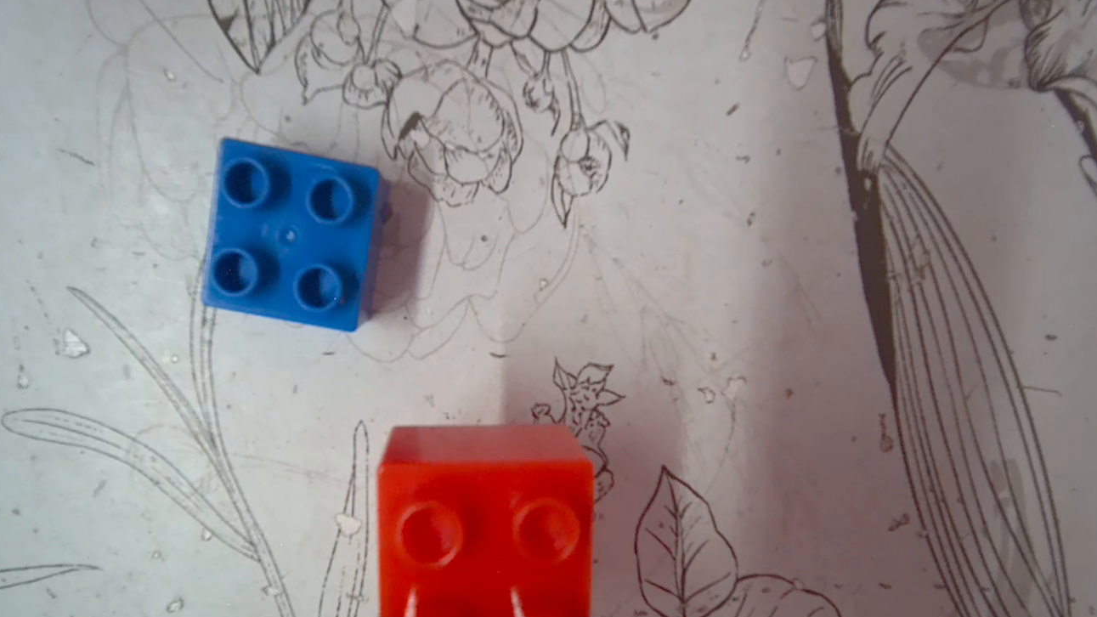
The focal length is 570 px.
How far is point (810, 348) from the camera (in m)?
0.142
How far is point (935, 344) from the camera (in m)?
0.144
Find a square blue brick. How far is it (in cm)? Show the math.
Position in the image: (296, 204)
Edge pixels: (213, 221), (372, 250)
Apparent span = sqrt((372 - 213)^2 + (250 - 221)^2) = 162 px
Actual span ≈ 3.1 cm
Depth = focal length * actual span / apparent span = 570 * 3.1 / 162 = 10.9 cm
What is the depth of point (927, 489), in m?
0.149
